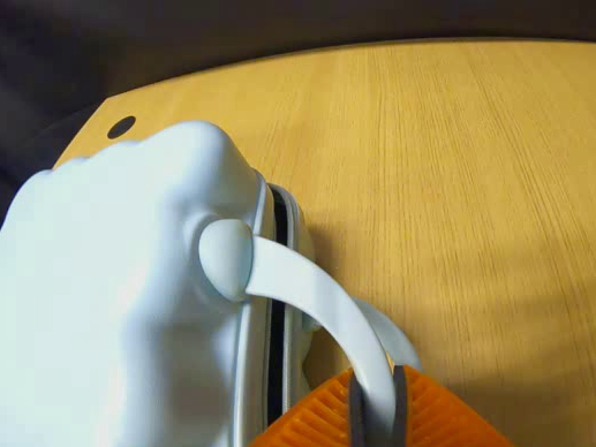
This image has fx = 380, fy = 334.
1. The wooden table seen at (523, 212) closer than 10 centimetres to the lens? (Y/N)
N
2. I need the depth offset of pixel (464, 298) relative to the small pale blue-white suitcase seen at (97, 339), please. Roughly is fine. Spell it out.
ten centimetres
3. 60 centimetres — is pixel (451, 235) closer than that to the camera? (Y/N)
Y
4. I'm trying to figure out if pixel (526, 78) or pixel (276, 437) is closer to the camera. Which?
pixel (276, 437)
5. Work out how far pixel (332, 255) is from the camera's viewpoint. Roughly is fine. Spell it out.
twenty-seven centimetres
6. distance camera pixel (581, 76)
Roughly is fine. Spell it out.
thirty-two centimetres
7. distance the small pale blue-white suitcase seen at (97, 339) and pixel (276, 437)
Roughly is fine. Spell it out.
eight centimetres
8. pixel (324, 227) further than 60 centimetres from cam
(Y/N)
N
